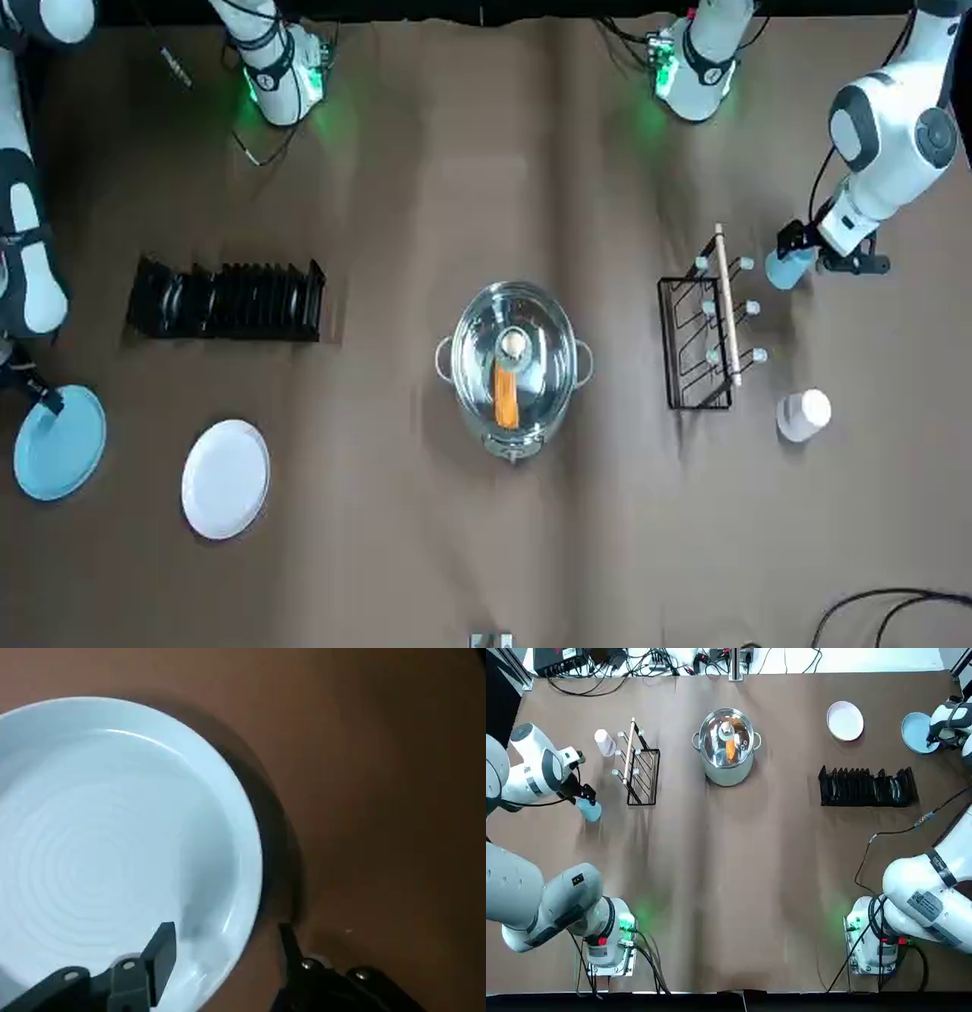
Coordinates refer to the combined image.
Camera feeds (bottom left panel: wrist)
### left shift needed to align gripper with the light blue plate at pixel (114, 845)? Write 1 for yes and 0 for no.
1

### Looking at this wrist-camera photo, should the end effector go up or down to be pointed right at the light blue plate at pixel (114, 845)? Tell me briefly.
Up, toward the light blue plate at pixel (114, 845).

